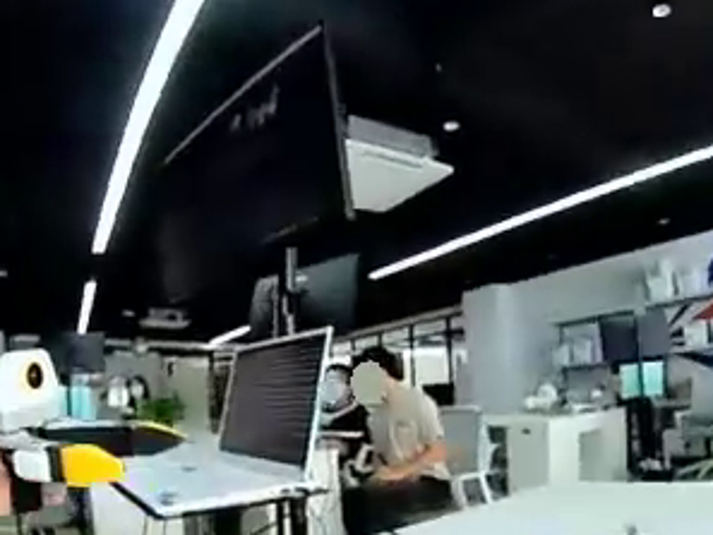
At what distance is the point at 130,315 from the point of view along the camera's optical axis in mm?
5551

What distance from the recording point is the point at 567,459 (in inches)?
122.49

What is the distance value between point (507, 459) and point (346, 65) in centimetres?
290.7

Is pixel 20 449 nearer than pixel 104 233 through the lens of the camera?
Yes

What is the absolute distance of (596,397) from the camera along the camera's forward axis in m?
4.204

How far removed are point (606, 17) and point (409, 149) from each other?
5.001 feet

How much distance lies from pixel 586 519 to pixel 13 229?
5.338 meters

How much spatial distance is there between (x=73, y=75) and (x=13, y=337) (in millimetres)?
3566

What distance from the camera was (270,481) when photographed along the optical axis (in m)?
0.728

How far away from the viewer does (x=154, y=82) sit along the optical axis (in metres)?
2.357

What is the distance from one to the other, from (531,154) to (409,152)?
124.8cm

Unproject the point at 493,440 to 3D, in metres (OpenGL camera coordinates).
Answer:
(1.046, -1.321, -3.634)

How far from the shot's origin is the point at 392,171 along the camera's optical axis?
11.033 feet

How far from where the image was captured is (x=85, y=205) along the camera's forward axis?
4040 millimetres

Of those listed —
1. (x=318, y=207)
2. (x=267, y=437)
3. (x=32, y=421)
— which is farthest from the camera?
(x=267, y=437)

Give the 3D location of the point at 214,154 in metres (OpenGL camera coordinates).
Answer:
(-0.285, 0.230, -0.979)

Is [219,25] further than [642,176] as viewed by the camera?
No

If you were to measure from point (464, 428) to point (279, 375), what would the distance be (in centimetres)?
237.2

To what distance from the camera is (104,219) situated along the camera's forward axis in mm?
4063

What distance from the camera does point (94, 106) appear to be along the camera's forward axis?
291.8 cm

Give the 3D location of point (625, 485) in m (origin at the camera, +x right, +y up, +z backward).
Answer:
(0.598, -0.479, -0.939)

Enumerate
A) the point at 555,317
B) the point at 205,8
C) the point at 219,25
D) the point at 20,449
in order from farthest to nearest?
1. the point at 555,317
2. the point at 219,25
3. the point at 205,8
4. the point at 20,449

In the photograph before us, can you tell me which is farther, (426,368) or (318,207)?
(426,368)
